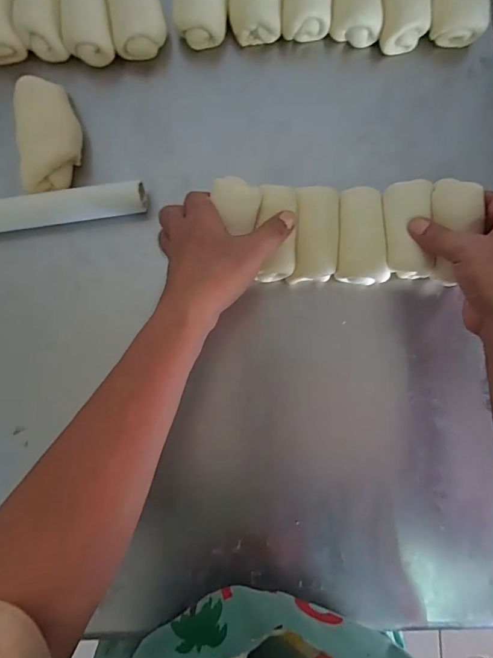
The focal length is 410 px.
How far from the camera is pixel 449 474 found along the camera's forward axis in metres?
0.416

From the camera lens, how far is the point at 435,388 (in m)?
0.421

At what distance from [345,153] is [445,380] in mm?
257

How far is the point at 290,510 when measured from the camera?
1.356ft

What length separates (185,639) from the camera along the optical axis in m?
0.331

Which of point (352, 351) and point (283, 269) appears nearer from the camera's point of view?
point (283, 269)

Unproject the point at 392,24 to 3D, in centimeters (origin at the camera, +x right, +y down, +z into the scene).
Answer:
(14.8, -30.9, 40.1)

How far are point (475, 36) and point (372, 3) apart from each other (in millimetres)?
112

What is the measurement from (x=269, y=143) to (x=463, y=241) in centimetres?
22.9

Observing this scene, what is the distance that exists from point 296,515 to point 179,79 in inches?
18.74

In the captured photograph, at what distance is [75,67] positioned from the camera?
0.445 metres

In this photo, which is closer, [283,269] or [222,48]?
[283,269]

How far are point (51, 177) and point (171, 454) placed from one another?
31.1 centimetres

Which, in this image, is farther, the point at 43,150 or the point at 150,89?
the point at 150,89

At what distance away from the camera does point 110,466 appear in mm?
257

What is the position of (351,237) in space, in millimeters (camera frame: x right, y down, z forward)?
(100, -87, 389)

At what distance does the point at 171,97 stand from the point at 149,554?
0.479 m

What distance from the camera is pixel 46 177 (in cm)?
40.9

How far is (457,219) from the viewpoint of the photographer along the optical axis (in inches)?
14.21

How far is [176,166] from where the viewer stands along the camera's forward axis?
439 mm

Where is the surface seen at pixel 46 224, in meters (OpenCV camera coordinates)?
(-0.202, -0.106, 0.412)
